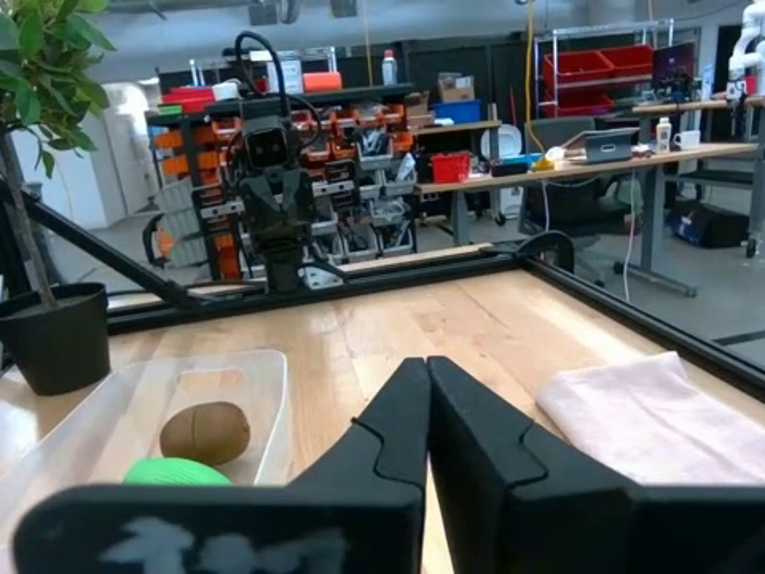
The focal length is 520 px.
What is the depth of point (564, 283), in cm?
68.4
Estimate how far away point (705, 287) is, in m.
2.773
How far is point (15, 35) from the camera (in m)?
0.401
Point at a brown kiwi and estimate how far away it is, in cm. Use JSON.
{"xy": [206, 432], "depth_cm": 37.1}
